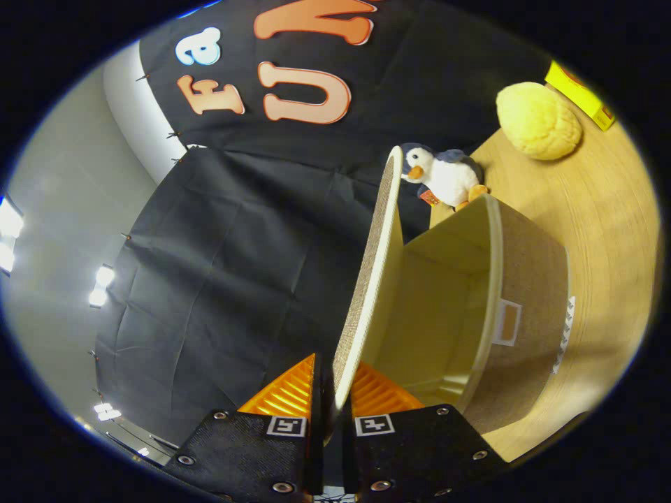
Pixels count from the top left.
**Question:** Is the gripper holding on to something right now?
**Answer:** Yes, its fingers are closed around the edge of a box lid.

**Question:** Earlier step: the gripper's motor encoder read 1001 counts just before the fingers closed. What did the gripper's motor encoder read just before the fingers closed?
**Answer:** It read 1001 counts just before the fingers closed.

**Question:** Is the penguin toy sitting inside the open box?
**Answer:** No, the penguin toy is outside the box, behind it.

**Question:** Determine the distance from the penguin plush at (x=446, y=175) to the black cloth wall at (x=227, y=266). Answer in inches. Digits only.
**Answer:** 35.1

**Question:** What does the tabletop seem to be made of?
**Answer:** The tabletop seems to be made of light-coloured wood.

